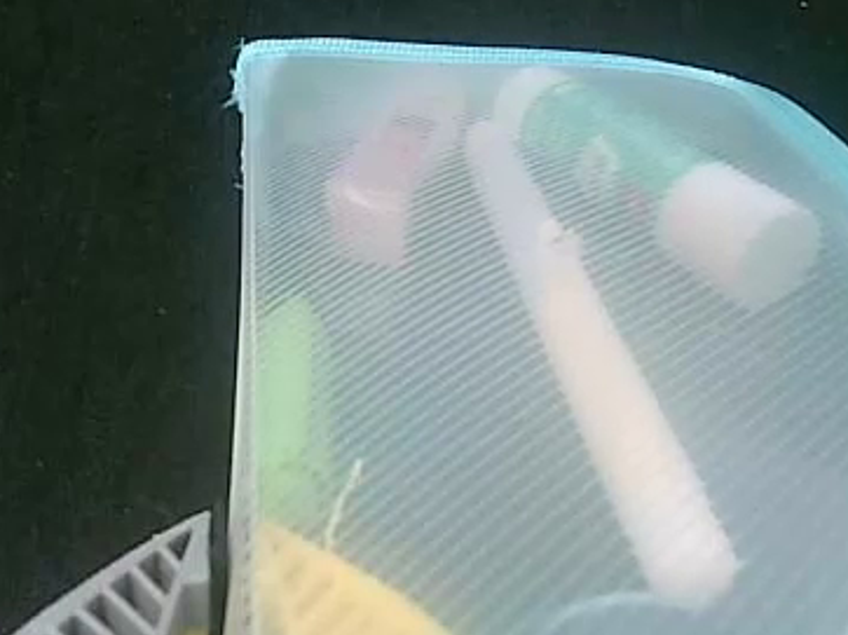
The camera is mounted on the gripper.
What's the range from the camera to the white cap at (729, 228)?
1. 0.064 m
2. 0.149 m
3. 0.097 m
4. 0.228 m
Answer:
4
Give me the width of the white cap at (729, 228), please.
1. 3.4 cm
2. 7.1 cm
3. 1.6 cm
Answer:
1
